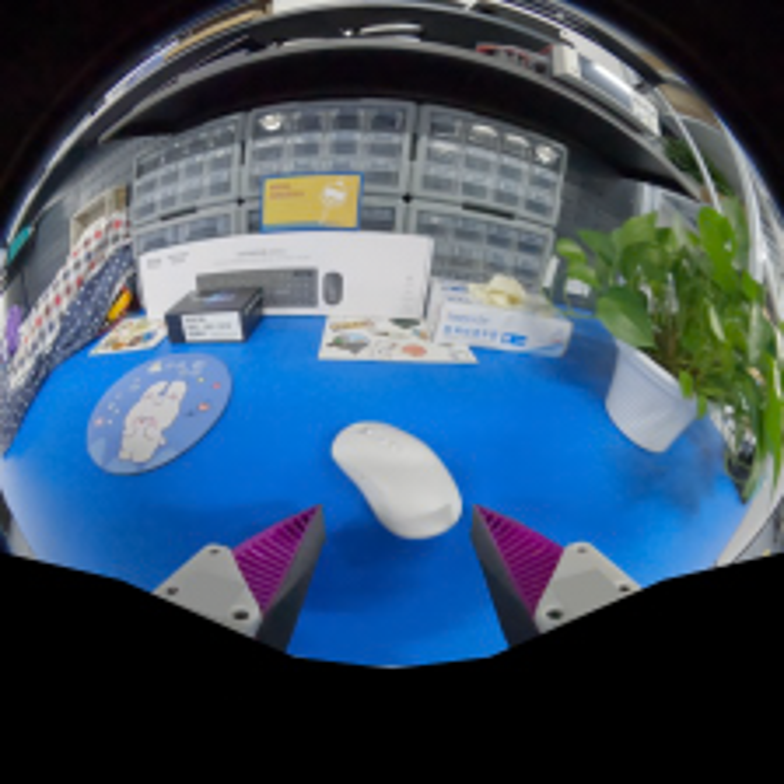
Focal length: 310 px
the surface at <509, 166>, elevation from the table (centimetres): 29
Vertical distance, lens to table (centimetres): 20
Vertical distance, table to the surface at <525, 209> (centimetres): 22
